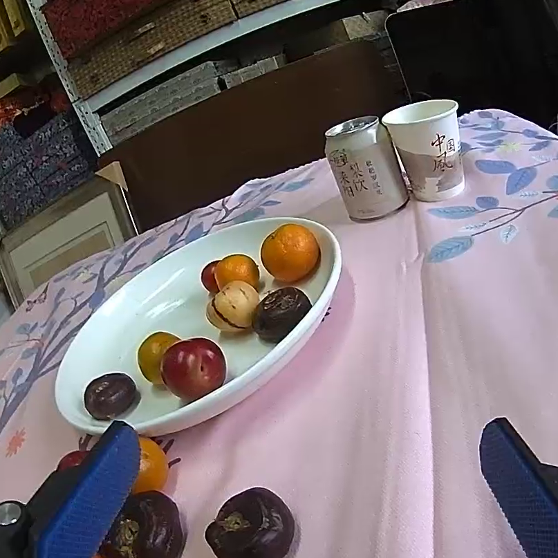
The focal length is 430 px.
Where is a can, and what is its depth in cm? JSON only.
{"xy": [361, 152], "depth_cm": 36.5}
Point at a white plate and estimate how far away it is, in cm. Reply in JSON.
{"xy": [161, 299], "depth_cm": 40.6}
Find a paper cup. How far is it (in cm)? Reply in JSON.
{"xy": [426, 127], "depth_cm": 33.2}
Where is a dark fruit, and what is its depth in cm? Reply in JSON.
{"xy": [249, 536], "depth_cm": 16.0}
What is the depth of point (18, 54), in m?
1.080
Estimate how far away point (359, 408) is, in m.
0.223
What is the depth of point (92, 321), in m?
0.375
